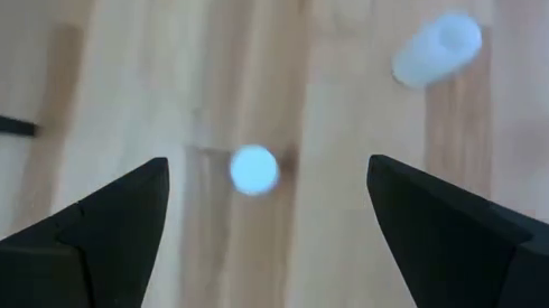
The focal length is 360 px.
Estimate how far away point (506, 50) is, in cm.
26.7
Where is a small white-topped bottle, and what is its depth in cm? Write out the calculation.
Position in the image: (254, 170)
Edges: (229, 170), (279, 170)
Size in pixels = 279 - 229 = 50 px
Real size ≈ 2.8 cm
Depth = focal length × real size / size in pixels = 360 × 2.8 / 50 = 20.2 cm
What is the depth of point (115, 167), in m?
0.27
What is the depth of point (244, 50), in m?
0.28
